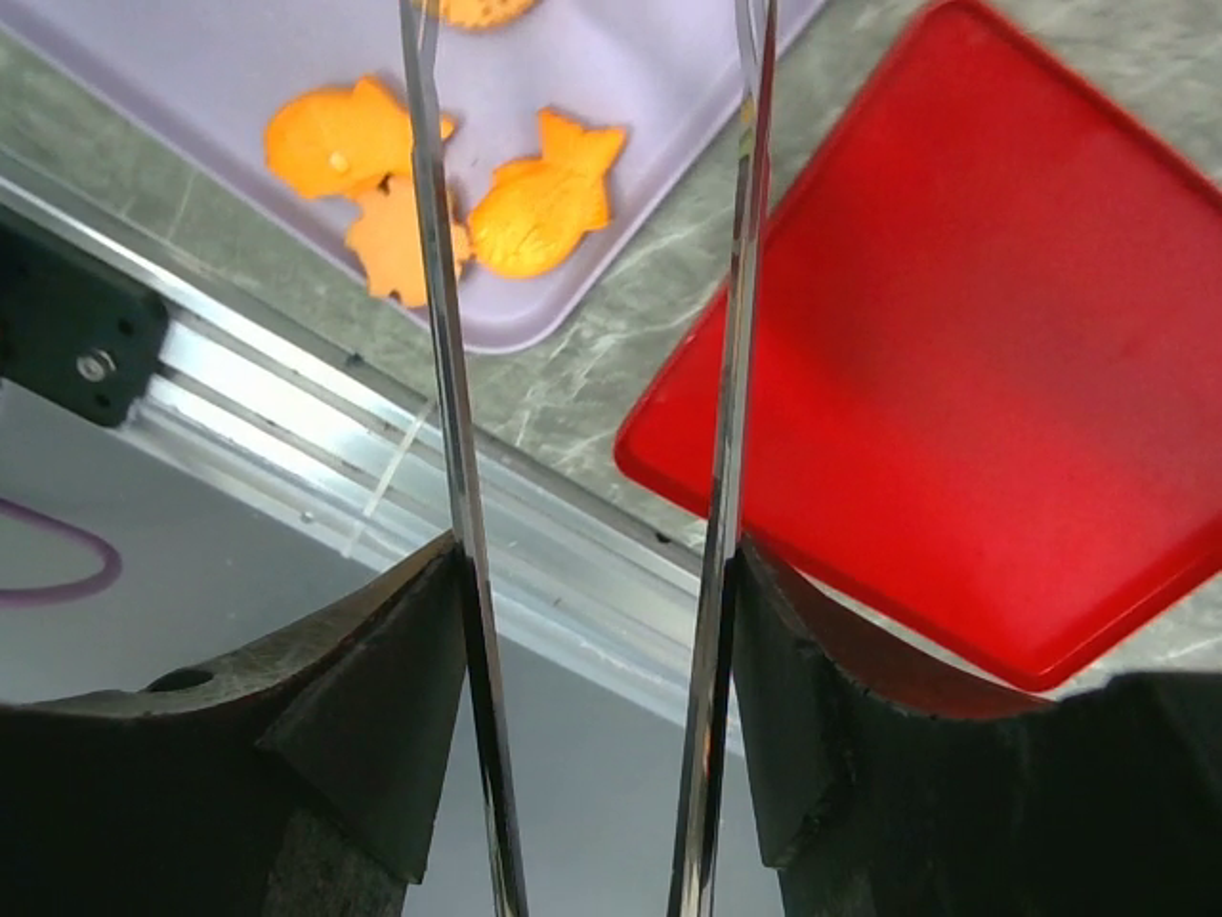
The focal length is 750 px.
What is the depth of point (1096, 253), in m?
0.258
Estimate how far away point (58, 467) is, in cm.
33.9
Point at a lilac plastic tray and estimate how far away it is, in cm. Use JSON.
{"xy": [197, 71], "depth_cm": 24.7}
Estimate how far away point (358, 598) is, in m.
0.107
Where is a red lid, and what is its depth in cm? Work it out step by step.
Pixel: (986, 421)
Opposite edges: (850, 593), (1168, 150)
Size in pixels = sqrt((1168 - 850)^2 + (593 - 150)^2) = 545 px
Actual size ≈ 20.4 cm
Depth = focal length * actual size / size in pixels = 750 * 20.4 / 545 = 28.1 cm
